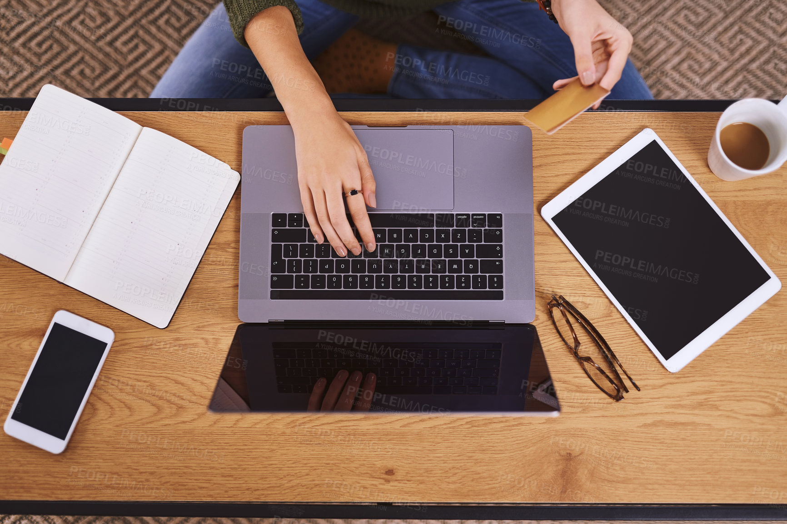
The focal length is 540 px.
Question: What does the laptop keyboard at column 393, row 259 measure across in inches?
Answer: 10.5

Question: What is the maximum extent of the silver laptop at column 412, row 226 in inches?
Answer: 13.3

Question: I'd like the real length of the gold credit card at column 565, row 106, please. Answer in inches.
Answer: 3.3

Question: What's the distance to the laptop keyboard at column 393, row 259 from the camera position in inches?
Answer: 24.4

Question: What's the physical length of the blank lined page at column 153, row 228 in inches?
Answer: 8.3

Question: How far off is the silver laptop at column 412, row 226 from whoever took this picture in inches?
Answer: 24.6

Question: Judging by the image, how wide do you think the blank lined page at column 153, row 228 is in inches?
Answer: 5.0

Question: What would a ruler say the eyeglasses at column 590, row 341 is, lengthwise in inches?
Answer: 5.7

